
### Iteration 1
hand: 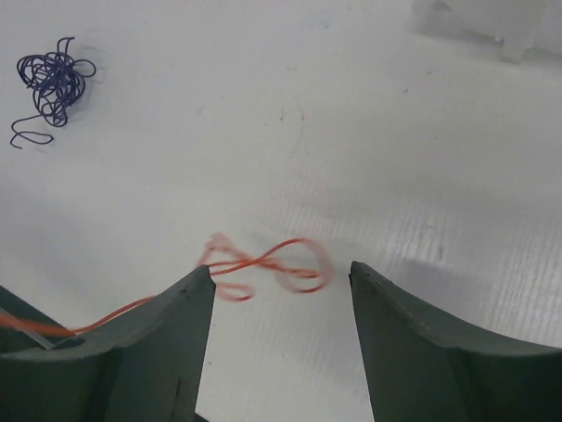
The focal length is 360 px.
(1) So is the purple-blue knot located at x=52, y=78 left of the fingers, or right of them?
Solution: Left

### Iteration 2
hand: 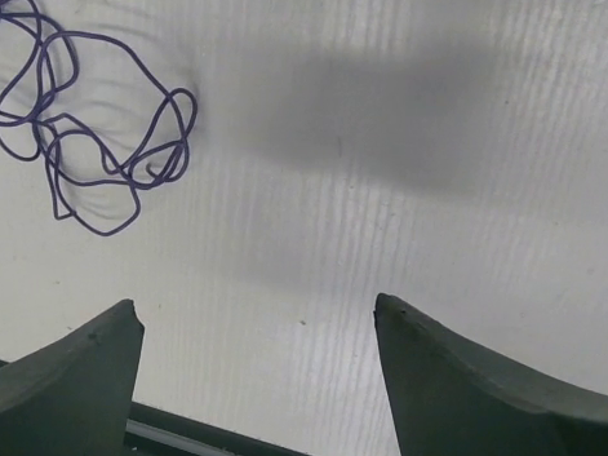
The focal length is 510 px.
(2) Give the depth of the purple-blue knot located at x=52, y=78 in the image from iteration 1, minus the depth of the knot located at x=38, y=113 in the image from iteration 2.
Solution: 13.6 cm

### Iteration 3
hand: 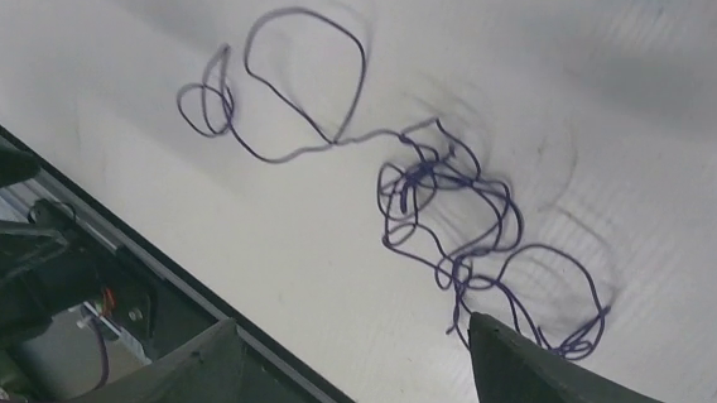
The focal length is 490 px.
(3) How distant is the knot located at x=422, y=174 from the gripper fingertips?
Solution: 14.9 cm

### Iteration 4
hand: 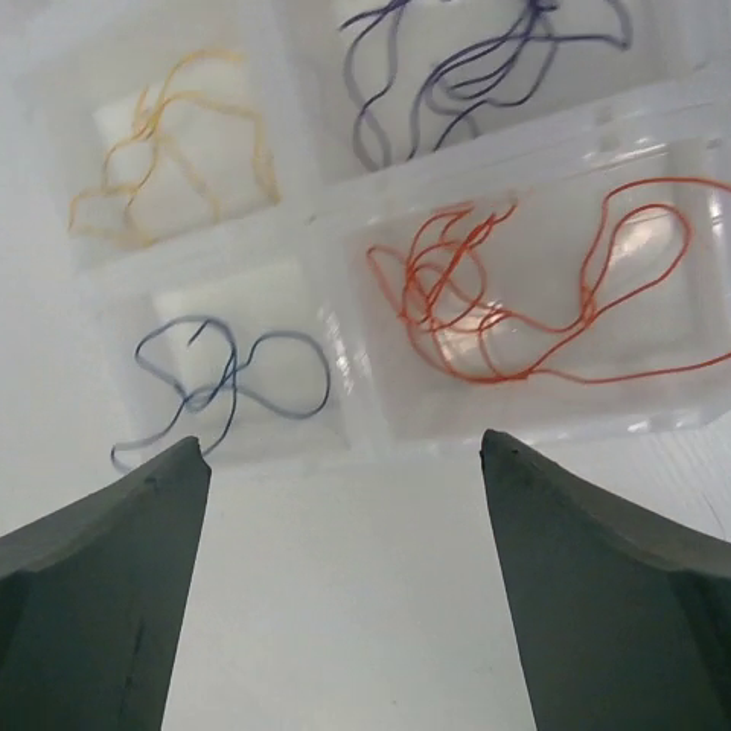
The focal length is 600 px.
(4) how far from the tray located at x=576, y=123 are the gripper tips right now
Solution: 16.2 cm
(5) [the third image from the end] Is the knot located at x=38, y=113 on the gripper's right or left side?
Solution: Left
